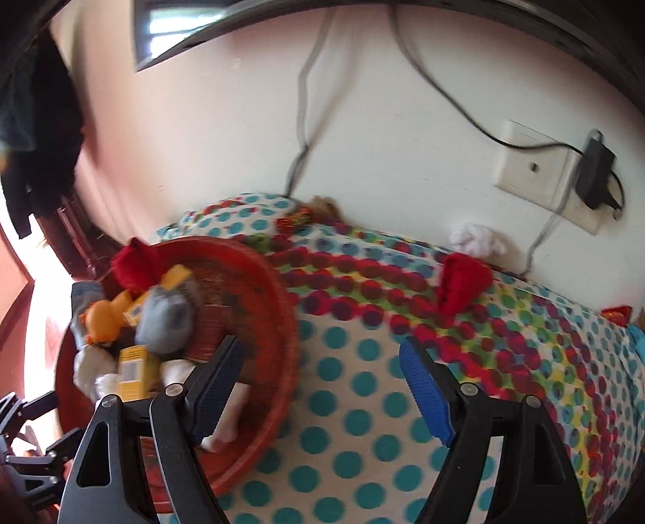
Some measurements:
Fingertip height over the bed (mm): 97
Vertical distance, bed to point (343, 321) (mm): 0
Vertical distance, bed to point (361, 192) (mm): 53
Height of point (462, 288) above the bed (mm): 42
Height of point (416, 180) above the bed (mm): 91
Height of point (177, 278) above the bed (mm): 51
